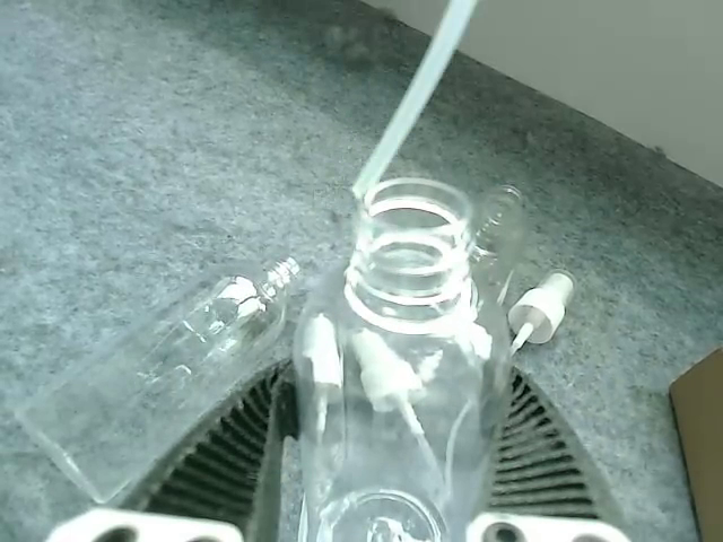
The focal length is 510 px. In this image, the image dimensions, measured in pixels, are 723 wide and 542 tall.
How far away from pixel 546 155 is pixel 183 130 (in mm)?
241

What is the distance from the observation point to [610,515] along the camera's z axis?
0.255 ft

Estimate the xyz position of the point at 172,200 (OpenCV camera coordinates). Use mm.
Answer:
(-104, -37, 263)

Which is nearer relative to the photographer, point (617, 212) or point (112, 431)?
point (112, 431)

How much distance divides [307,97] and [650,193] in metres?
0.247

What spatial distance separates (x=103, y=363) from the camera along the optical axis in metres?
0.204

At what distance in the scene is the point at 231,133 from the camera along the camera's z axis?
0.305 m

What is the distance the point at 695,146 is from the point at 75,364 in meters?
0.418

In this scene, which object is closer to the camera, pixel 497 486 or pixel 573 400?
pixel 497 486

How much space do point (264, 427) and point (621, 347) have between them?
0.225 m

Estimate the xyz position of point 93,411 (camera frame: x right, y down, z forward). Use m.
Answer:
(-0.106, 0.053, 0.193)

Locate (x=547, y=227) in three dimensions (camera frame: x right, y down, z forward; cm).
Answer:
(10.6, -2.7, 31.4)

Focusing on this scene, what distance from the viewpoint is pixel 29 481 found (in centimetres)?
17.4

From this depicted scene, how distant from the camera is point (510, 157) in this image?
35.0 cm

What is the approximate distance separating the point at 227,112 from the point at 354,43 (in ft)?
0.454

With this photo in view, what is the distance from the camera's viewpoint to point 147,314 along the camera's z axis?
222mm

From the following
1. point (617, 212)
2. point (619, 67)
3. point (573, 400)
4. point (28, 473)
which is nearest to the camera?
point (28, 473)

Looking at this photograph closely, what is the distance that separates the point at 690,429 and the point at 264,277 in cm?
20.9

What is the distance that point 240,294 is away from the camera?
23.8cm

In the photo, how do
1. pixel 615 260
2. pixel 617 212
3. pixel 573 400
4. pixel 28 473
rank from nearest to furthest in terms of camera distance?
pixel 28 473 → pixel 573 400 → pixel 615 260 → pixel 617 212

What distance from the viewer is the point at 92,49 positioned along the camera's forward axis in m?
0.327

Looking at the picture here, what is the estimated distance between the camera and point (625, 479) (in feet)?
0.727

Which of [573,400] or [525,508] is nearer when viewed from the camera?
[525,508]
